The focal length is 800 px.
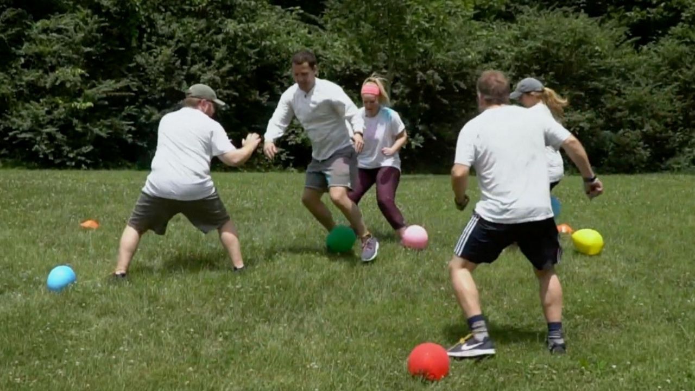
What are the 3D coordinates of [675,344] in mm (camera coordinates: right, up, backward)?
(2322, -1056, -5645)

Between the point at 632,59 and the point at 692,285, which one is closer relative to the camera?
the point at 692,285

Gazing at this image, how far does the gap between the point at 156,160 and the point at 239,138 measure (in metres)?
20.8

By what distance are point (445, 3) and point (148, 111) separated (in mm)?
11018

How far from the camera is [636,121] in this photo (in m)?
28.4

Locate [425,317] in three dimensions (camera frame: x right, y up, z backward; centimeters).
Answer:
(62, -97, -631)

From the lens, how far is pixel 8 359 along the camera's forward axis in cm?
522

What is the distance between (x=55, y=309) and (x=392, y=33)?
15.4 metres

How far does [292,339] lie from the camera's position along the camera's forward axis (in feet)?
18.9

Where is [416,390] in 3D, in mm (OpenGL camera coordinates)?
(418, -1188, -4848)

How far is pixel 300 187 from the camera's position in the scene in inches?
634

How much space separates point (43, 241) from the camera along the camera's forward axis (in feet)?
29.6

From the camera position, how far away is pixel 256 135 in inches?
285

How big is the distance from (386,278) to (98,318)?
262 cm

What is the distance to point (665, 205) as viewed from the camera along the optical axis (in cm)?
1302

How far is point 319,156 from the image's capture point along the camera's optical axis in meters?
8.35

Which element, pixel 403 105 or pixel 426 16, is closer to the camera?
pixel 426 16

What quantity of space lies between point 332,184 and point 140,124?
65.9ft

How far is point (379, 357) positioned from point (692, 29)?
29.0 m

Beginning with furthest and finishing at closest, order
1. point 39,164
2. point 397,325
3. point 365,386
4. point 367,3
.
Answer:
1. point 39,164
2. point 367,3
3. point 397,325
4. point 365,386

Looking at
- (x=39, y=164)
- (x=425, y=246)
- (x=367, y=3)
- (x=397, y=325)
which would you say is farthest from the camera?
(x=39, y=164)

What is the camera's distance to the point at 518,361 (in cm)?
531

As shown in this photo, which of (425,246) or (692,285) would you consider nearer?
(692,285)
